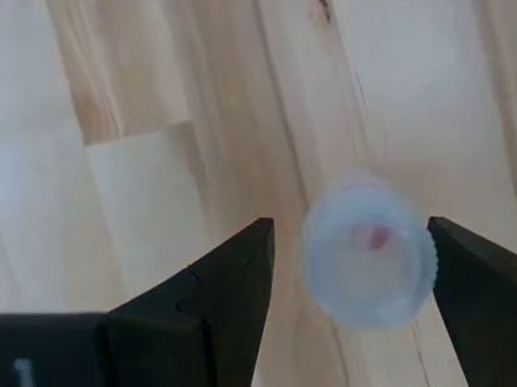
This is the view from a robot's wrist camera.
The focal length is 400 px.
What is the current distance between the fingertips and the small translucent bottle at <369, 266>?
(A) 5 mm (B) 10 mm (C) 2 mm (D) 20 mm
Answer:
D
